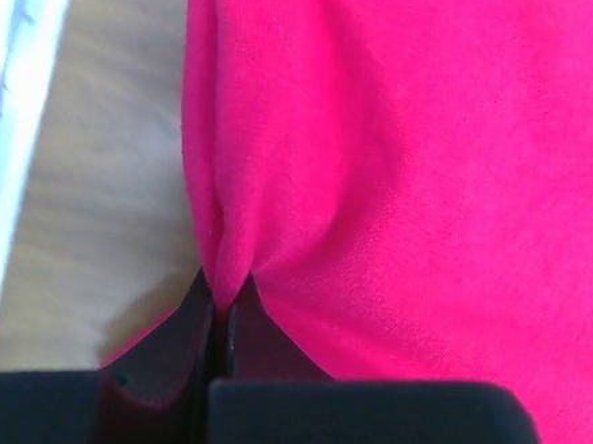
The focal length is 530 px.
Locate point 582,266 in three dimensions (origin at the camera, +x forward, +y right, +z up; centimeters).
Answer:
(17.1, 8.8, -1.4)

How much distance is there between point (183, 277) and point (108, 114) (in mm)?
55

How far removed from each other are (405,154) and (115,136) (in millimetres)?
85

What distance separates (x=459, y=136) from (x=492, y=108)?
0.013 meters

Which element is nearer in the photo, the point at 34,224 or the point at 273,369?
the point at 273,369

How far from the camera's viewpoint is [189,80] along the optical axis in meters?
0.147

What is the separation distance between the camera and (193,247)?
0.163 m

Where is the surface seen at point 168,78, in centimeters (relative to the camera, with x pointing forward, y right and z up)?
(15.2, -3.8, 4.2)

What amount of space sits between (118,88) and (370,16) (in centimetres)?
7.5

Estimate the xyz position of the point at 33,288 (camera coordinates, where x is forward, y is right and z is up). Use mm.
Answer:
(159, -83, -21)

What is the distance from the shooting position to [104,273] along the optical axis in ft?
0.527

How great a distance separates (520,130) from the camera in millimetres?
161

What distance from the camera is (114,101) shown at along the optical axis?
15.2cm

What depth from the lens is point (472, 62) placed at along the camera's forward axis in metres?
0.155

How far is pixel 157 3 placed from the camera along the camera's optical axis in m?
0.148

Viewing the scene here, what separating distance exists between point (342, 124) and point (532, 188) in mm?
61

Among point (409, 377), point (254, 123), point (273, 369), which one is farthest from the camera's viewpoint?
point (409, 377)

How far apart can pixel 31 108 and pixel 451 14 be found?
0.124 meters

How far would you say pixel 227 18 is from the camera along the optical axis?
5.42 inches

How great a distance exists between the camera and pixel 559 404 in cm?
17.7

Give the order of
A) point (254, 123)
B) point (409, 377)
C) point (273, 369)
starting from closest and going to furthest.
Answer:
point (273, 369), point (254, 123), point (409, 377)

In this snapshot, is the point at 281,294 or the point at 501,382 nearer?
the point at 281,294
